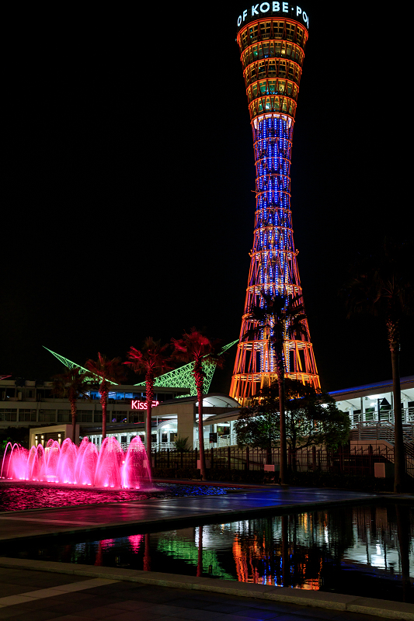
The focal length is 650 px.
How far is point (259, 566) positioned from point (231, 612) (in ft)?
10.5

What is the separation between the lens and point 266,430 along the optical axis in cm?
4022

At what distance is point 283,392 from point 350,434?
367 inches

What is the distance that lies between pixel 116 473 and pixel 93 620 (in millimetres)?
31666

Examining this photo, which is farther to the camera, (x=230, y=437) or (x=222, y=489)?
(x=230, y=437)

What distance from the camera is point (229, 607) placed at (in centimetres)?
779

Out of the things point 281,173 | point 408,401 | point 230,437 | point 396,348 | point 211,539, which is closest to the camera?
point 211,539

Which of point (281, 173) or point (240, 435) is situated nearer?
point (240, 435)

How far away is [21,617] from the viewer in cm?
736

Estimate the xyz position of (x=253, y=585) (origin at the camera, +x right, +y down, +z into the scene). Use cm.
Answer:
(61, 359, 852)

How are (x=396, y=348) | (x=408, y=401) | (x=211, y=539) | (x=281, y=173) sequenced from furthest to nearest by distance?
(x=281, y=173), (x=408, y=401), (x=396, y=348), (x=211, y=539)

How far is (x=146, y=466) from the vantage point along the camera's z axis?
4853cm

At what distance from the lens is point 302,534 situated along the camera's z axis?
48.3 feet

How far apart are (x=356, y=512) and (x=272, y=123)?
63.5m

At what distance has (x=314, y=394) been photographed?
4016cm

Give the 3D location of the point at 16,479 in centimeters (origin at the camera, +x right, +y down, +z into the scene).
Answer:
(-1232, 1094, 4228)

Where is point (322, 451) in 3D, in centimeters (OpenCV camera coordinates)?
(782, 952, 4412)

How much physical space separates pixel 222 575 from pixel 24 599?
3021 millimetres

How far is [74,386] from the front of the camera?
71312 mm

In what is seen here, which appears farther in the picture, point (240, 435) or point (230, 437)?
point (230, 437)

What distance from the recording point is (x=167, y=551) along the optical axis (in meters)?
12.1

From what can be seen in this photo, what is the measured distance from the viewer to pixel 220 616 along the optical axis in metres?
7.35

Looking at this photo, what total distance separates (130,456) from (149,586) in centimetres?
4454
